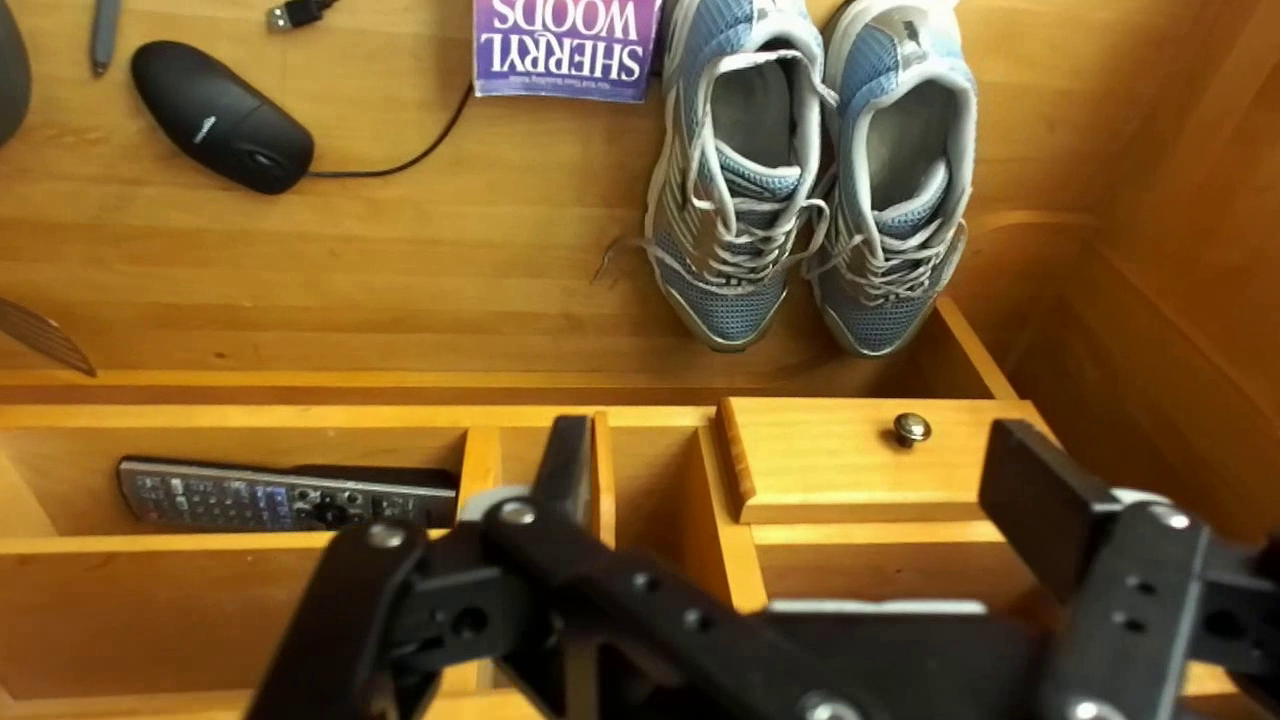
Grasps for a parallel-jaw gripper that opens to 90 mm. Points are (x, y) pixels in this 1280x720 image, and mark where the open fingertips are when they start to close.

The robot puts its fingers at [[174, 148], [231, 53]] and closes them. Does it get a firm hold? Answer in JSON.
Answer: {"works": true}

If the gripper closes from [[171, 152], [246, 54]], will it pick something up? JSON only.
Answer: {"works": true}

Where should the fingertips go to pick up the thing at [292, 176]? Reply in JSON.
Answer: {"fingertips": [[196, 166], [269, 74]]}

